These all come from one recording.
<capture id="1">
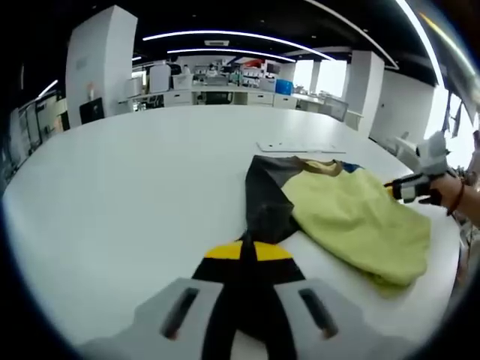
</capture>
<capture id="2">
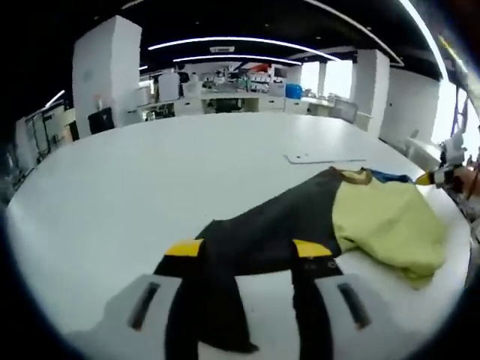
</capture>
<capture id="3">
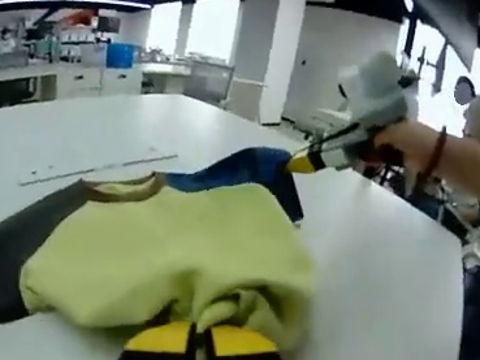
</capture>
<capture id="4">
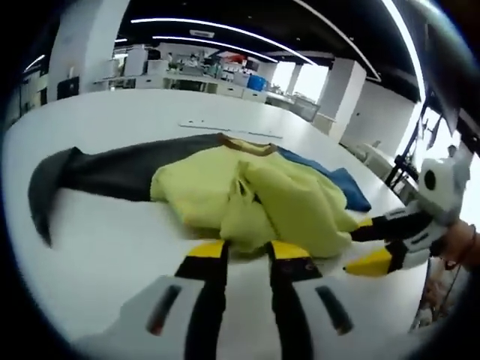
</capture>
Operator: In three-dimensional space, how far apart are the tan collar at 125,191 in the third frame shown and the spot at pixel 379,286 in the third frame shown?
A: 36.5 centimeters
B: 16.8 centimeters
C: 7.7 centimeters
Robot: A
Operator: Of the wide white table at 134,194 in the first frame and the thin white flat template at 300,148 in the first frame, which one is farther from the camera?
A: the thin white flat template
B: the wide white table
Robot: A
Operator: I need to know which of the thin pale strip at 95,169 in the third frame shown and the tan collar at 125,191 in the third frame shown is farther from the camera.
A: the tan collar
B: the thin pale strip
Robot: B
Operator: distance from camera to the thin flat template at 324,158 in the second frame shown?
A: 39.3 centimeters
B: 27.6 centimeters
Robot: A
